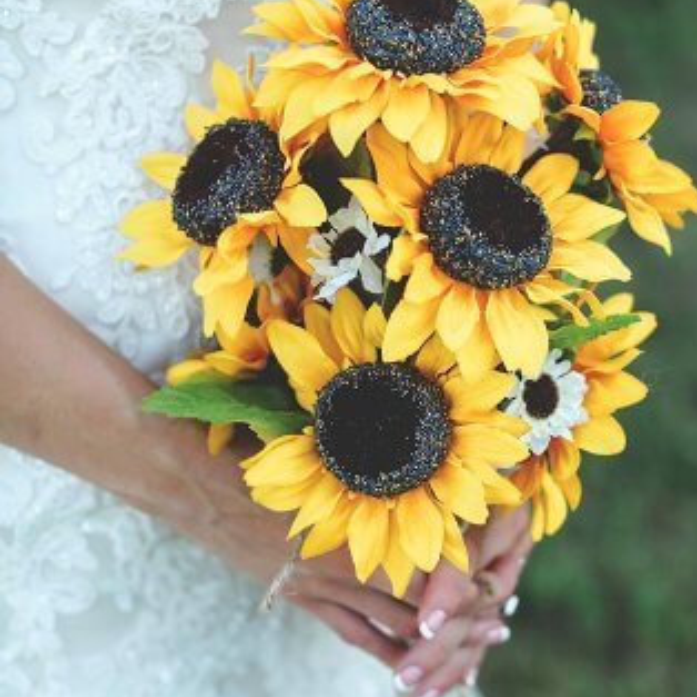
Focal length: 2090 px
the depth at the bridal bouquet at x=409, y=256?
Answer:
Maybe 0.802 meters.
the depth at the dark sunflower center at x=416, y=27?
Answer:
Maybe 0.805 meters.
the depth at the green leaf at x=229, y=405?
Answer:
Maybe 0.863 meters.
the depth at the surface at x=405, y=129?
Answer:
Maybe 0.788 meters.
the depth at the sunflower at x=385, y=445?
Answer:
Maybe 0.823 meters.
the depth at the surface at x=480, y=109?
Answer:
Maybe 0.813 meters.
